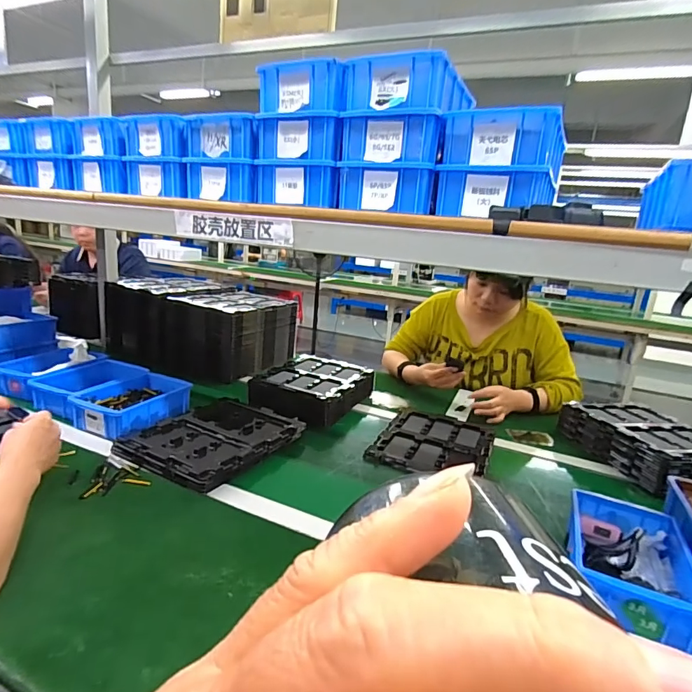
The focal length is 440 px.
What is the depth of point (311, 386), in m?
1.056
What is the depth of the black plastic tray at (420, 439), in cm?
91.2
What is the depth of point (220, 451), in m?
0.802
